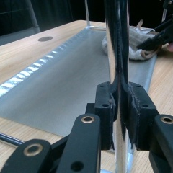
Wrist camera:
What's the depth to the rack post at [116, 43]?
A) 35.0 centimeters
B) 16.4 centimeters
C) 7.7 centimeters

C

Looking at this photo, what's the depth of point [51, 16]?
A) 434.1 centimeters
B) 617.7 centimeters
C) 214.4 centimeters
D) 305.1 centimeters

C

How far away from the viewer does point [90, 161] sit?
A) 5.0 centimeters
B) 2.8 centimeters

A

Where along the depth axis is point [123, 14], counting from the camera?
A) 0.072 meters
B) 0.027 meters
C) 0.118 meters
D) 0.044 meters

A

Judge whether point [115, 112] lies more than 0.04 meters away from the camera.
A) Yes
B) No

A

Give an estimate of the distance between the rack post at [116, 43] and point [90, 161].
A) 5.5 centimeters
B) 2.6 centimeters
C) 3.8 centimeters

A

